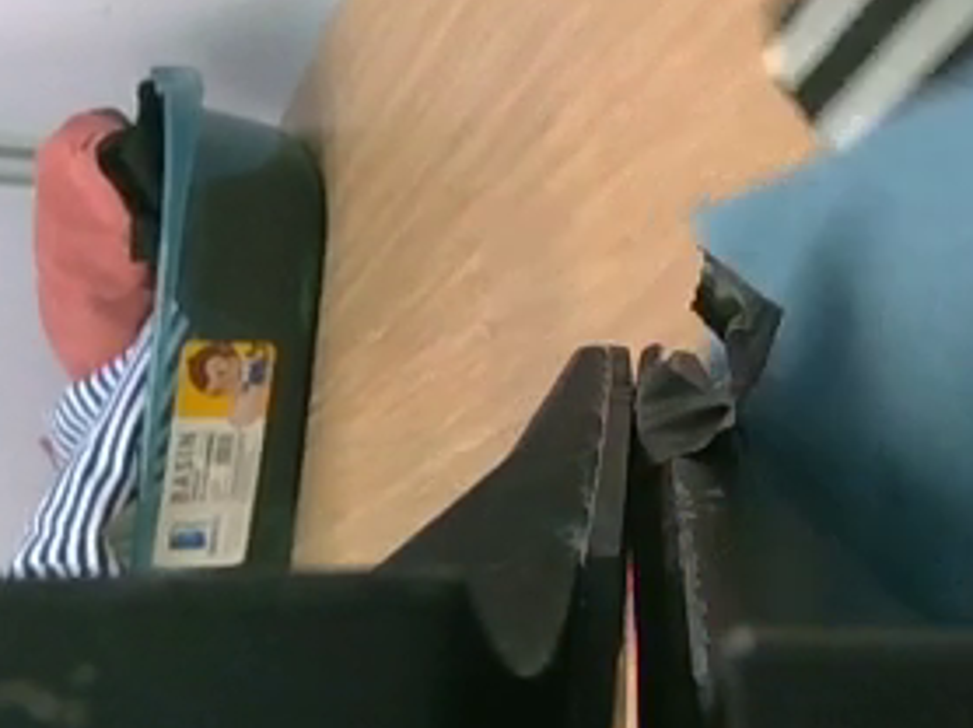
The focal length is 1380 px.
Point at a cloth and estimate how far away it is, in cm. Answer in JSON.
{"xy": [89, 281], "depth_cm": 79.9}
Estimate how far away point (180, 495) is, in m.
0.703
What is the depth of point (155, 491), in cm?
69.5
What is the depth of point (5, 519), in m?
0.905
